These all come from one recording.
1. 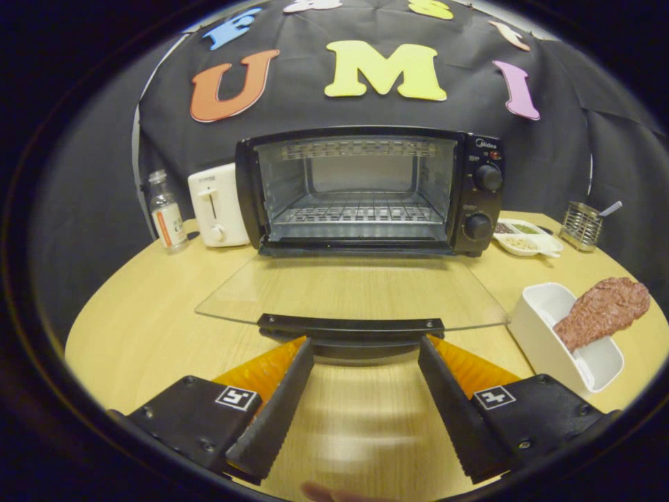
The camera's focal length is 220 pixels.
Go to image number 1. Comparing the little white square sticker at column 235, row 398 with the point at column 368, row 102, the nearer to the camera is the little white square sticker at column 235, row 398.
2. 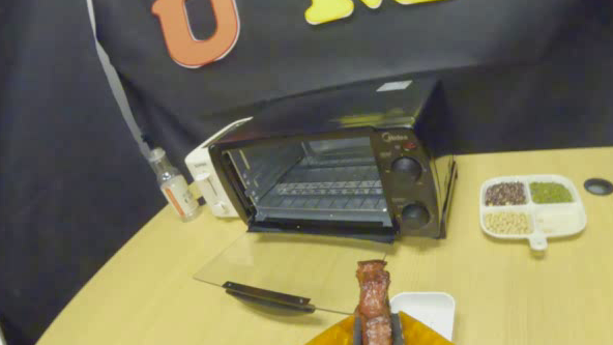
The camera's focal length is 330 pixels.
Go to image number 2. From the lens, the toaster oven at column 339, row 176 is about 60.0 centimeters away.
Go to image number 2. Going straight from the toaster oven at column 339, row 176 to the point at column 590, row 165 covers 47.0 centimeters.
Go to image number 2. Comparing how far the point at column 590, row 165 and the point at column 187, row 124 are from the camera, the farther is the point at column 187, row 124.
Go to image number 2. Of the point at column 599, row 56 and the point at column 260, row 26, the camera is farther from the point at column 260, row 26.
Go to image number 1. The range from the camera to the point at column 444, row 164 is 25.5 centimeters.
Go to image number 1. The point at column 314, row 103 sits 48.8 centimeters from the camera.
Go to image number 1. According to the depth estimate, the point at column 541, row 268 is 23.9 centimeters from the camera.
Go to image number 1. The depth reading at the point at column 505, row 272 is 24.6 centimeters.
